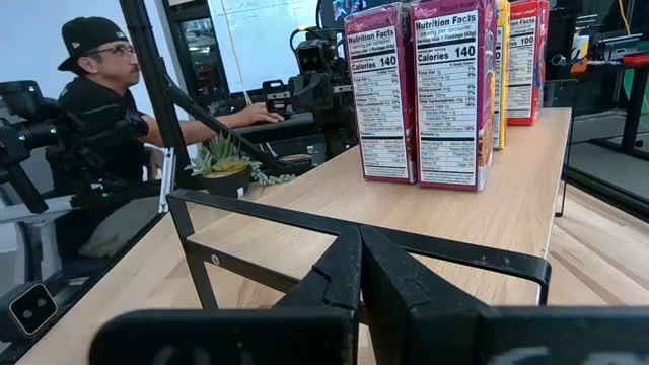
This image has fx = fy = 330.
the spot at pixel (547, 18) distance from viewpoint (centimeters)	34.3
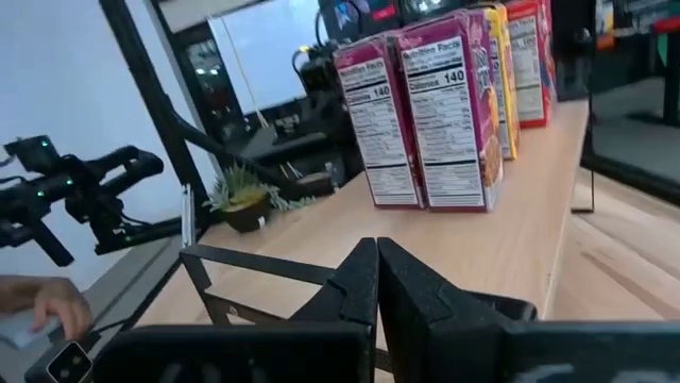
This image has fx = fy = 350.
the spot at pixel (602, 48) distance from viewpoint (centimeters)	229.8
